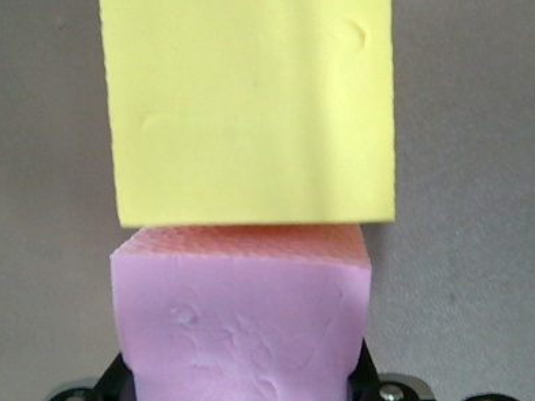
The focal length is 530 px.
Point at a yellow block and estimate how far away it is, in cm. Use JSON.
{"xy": [249, 54], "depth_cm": 11.0}
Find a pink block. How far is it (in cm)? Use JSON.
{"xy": [241, 320], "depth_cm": 12.1}
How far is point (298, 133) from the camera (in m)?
0.112
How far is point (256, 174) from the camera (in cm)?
11.4
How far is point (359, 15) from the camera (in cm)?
10.7
